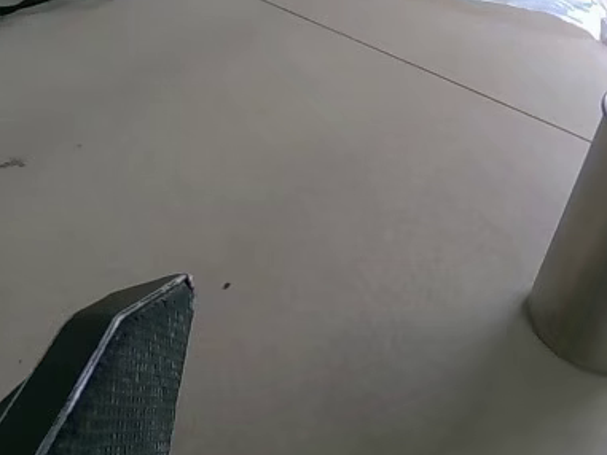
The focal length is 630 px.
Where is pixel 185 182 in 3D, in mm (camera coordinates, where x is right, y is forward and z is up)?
(-46, 249, 18)

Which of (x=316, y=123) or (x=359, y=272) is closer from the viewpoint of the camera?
(x=359, y=272)

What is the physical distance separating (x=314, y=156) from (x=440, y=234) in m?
0.066

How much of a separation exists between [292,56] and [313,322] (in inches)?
7.38

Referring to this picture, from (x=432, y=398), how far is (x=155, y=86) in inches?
7.62

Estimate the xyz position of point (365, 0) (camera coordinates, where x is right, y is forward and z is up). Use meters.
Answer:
(0.043, 0.423, 0.154)

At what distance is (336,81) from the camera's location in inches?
13.09

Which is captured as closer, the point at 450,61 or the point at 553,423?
the point at 553,423

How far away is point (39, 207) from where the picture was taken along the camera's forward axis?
0.743 ft

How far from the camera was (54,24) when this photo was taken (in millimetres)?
325

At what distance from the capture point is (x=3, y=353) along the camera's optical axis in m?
0.181

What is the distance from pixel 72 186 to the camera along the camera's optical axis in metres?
0.237

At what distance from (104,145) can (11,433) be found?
209mm

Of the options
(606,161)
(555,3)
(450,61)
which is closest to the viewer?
(606,161)

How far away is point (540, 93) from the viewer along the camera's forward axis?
365 millimetres

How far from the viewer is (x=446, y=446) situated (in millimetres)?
179

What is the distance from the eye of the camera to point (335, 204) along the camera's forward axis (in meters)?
0.254

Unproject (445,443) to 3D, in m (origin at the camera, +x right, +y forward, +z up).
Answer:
(0.042, 0.180, -0.064)

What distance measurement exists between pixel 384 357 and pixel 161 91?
0.553 ft

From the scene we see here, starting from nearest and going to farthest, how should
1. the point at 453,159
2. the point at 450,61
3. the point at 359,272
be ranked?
1. the point at 359,272
2. the point at 453,159
3. the point at 450,61

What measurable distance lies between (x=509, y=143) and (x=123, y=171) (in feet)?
0.619

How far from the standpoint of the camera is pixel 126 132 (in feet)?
0.876

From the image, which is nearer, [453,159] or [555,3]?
[453,159]
